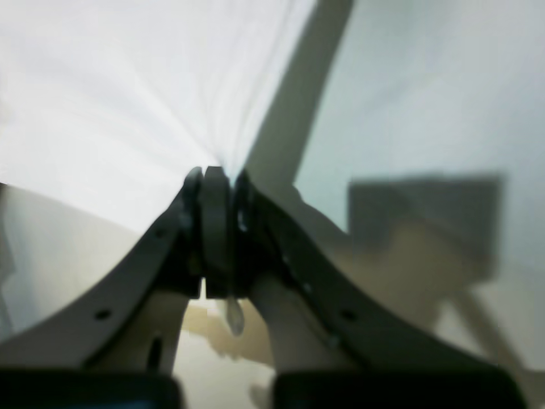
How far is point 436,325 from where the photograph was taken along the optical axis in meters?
0.121

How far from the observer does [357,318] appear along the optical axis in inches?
2.32

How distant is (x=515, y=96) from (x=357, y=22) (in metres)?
0.057

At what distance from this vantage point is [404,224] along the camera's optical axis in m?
0.121

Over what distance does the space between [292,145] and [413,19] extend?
0.196 feet

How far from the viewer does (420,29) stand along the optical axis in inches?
4.32

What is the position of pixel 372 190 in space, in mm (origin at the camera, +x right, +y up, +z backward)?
(38, 5, -124)

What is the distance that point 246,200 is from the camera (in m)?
0.099

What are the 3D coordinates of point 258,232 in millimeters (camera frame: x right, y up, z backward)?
(-4, -8, -90)

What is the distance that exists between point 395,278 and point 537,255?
0.143ft

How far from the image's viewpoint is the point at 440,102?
111mm

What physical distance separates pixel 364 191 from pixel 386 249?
0.024 meters

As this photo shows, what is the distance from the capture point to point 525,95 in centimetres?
10.2

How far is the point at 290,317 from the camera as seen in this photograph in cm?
7.3

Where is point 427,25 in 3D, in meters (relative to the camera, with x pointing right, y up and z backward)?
(0.052, 0.060, -0.109)

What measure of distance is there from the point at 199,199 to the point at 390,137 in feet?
0.241

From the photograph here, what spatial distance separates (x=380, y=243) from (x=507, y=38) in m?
0.077

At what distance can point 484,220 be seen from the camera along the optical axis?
11.1cm
